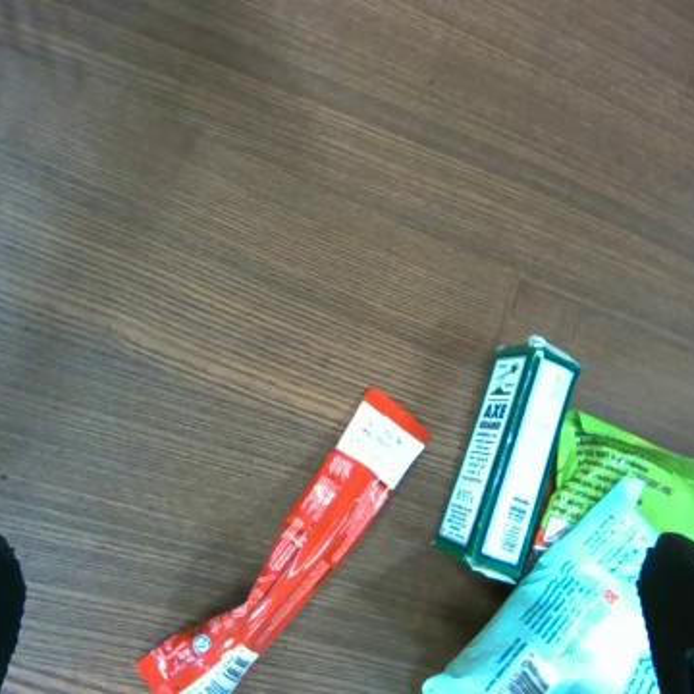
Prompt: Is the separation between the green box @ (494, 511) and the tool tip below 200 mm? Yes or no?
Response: yes

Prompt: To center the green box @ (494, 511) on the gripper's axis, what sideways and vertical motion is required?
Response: right: 64 mm and down: 96 mm

